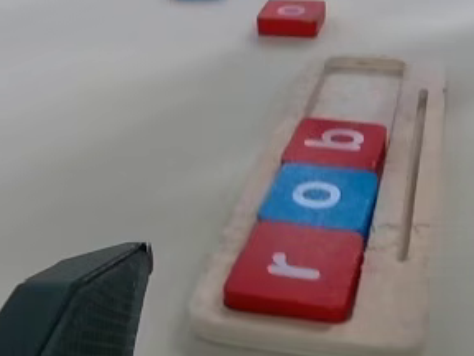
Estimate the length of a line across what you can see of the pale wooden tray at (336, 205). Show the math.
Real size ≈ 5.8 cm
Edge pixels: (242, 192), (434, 219)
Apparent size = √((434 − 242)² + (219 − 192)²) = 194 px
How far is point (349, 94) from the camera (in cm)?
24.8
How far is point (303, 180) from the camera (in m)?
0.19
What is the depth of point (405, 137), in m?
0.22
